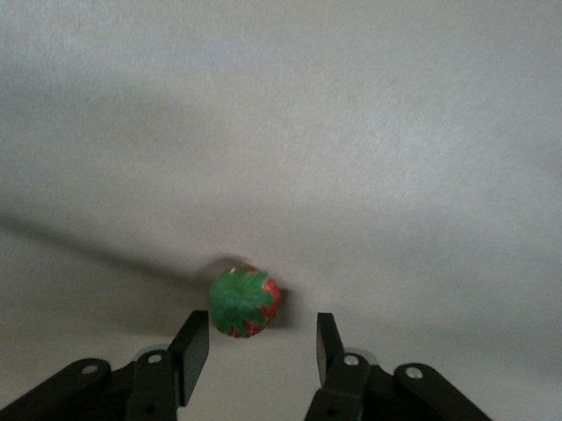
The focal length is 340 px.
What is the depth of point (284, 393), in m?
0.17
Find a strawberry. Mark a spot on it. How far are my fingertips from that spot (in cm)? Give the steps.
Where the fingertips would meet: at (262, 342), depth ~ 16.4 cm
Strawberry: at (244, 298), depth ~ 13.8 cm
Ahead = object depth - fingertip depth = 13.8 - 16.4 = -2.6 cm
Right of the fingertips ~ -0.6 cm
Down from the fingertips ~ -2.8 cm
Distance = sqrt(ahead**2 + right**2 + down**2) = sqrt((-2.6)**2 + (-0.6)**2 + (-2.8)**2) = 3.9 cm
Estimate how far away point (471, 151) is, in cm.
16.1
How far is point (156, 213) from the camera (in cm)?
14.2
